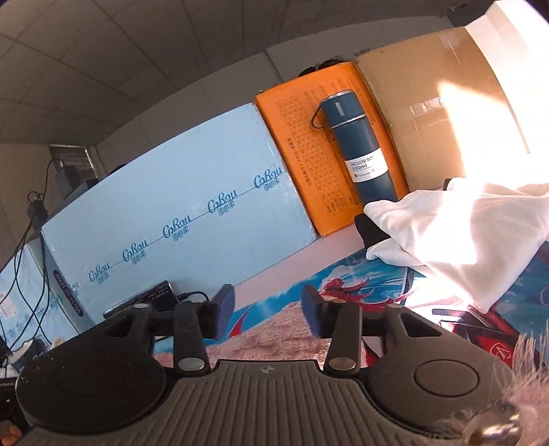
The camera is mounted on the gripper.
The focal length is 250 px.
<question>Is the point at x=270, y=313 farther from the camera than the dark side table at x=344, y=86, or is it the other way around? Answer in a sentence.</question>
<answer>I don't see the dark side table anywhere in the frame.</answer>
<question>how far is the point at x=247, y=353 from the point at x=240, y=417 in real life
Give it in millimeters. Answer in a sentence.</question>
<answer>The point at x=240, y=417 and the point at x=247, y=353 sit about 207 millimeters from each other.</answer>
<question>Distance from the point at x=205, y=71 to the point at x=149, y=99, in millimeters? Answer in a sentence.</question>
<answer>distance from the point at x=149, y=99 to the point at x=205, y=71 is roughly 948 millimeters</answer>
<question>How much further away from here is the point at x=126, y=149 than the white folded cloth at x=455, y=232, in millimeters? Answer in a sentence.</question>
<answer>From the camera, the point at x=126, y=149 is more distant than the white folded cloth at x=455, y=232 by 3518 millimeters.</answer>
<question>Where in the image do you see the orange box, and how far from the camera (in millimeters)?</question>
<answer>x=309, y=144, 422 millimeters</answer>
